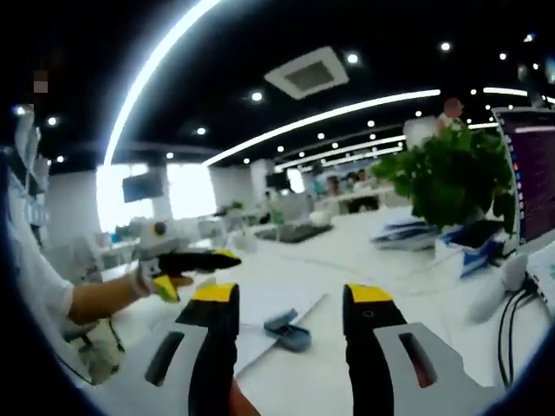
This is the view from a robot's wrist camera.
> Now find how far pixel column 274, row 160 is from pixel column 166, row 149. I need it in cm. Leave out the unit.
332
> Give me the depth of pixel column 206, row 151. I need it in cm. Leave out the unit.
454
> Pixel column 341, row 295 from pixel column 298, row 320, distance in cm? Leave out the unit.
9
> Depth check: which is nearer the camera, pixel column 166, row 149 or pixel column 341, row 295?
pixel column 341, row 295
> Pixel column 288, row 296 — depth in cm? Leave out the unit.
32
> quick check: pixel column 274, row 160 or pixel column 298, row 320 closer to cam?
pixel column 298, row 320
